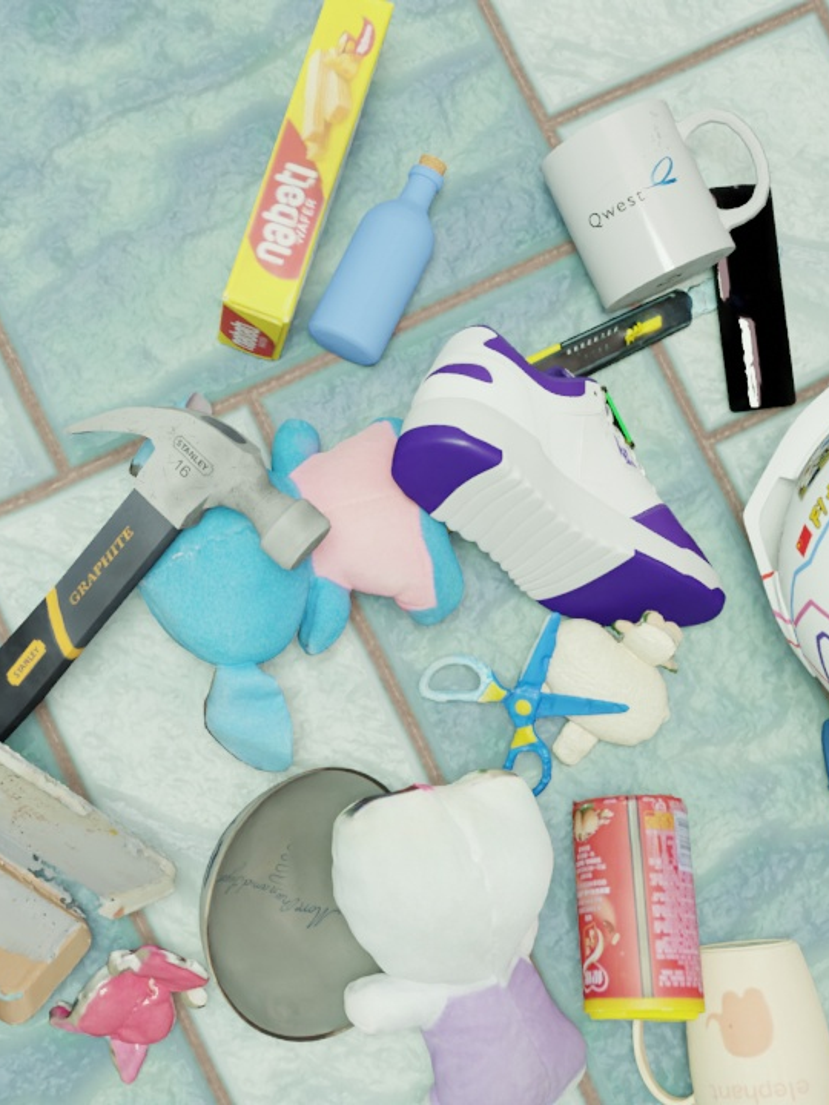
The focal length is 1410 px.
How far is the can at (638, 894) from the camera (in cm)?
80.6
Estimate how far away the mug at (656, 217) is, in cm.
84.4
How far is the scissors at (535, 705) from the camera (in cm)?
83.3
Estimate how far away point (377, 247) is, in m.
0.830
